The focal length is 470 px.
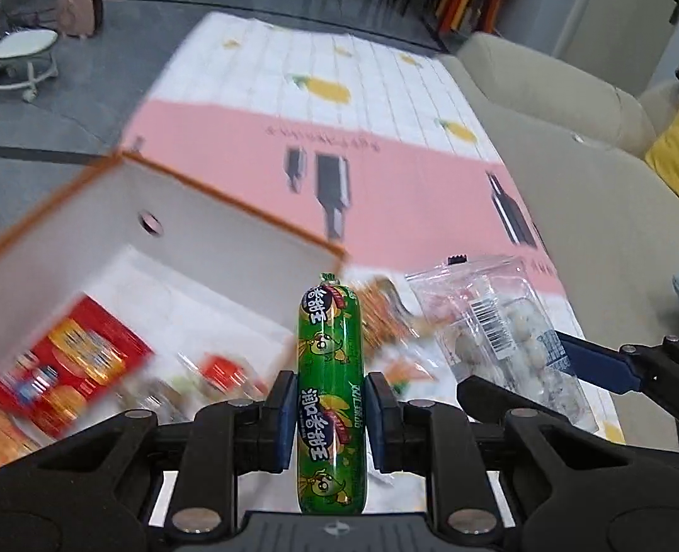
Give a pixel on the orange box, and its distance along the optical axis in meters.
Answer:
[233,203], 0.340 meters

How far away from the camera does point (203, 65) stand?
73.3 centimetres

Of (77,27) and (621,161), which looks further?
(77,27)

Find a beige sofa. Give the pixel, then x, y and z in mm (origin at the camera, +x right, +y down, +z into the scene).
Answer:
[616, 203], at (519, -134, 762)

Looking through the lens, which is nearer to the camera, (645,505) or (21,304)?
(645,505)

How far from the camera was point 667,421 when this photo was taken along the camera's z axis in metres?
0.445

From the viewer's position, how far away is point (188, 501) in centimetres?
6.5

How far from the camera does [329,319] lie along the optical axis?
153mm

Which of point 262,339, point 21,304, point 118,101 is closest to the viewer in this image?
point 21,304

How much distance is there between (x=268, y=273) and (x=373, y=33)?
245.9 centimetres

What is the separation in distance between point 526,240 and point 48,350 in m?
0.559

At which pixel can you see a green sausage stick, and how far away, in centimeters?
[332,399], 14.1 centimeters

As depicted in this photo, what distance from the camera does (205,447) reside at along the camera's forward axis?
0.272 feet

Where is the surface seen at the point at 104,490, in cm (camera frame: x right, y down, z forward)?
(-3.7, 3.4, 6.3)

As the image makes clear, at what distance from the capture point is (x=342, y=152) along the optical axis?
62.9 centimetres

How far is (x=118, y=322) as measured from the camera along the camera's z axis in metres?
0.344

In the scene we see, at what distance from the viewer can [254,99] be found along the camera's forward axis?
0.682 metres

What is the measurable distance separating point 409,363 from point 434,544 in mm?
355

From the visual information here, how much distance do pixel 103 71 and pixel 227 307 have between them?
4.860 ft

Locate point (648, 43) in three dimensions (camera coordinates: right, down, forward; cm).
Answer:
(187.0, -140.1, 212.5)
